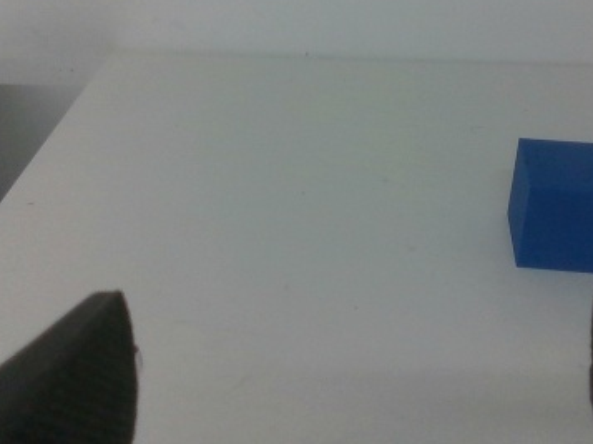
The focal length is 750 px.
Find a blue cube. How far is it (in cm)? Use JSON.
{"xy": [572, 193], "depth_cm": 36.3}
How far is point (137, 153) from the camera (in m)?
0.49
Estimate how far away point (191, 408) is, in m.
0.31
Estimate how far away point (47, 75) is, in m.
0.64
